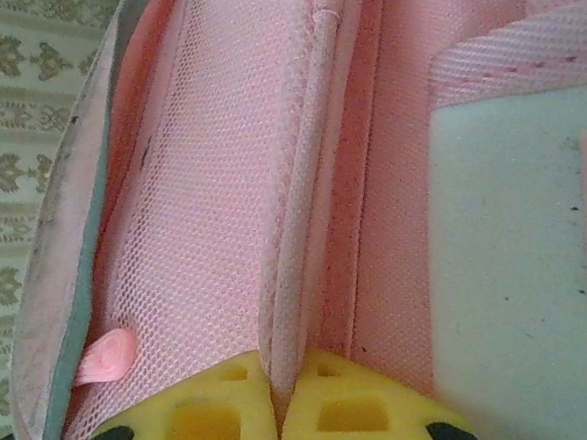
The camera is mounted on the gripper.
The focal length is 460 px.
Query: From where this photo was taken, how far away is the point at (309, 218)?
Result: 8.1 cm
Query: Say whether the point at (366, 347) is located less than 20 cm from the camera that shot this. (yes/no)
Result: yes
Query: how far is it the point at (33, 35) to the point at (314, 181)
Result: 60.2 cm
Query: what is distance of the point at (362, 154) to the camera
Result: 9.6 cm
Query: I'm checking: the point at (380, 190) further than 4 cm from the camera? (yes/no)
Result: yes
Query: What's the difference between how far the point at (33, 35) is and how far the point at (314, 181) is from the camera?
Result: 45.3 cm
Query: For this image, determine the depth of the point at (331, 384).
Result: 7.6 cm
